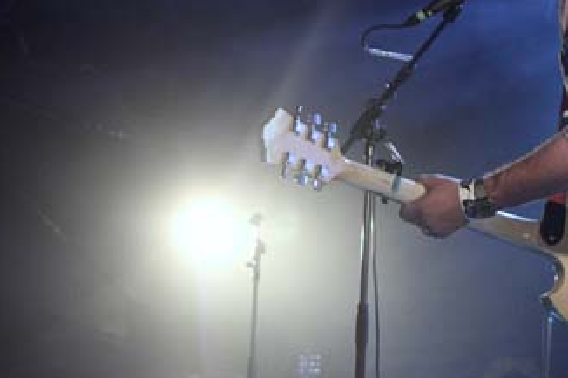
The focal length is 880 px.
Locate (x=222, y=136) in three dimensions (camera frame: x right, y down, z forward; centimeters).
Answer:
(-55, -46, 774)

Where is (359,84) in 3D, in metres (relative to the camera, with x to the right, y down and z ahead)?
(0.65, -0.90, 7.57)

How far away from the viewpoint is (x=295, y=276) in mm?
8511

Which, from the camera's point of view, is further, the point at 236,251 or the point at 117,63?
the point at 236,251

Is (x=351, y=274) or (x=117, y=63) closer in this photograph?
(x=117, y=63)

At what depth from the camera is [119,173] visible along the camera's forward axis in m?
7.27

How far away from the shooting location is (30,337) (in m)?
6.77

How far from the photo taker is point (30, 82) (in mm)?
6625

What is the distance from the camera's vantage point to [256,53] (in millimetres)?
7208

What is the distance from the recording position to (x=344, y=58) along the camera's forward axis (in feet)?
23.8

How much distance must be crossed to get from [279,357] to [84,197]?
2.67m

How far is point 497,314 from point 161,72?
4.13m

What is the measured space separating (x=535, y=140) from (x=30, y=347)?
4682mm

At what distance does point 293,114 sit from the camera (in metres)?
3.06

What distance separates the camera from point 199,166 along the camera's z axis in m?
7.66

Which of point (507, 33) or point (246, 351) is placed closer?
point (507, 33)

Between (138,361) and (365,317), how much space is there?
4530mm

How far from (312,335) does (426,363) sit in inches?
45.8

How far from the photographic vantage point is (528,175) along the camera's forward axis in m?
1.98

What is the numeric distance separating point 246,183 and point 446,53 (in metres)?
2.16

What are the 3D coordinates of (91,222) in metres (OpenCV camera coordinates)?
(-1.57, 0.27, 7.12)
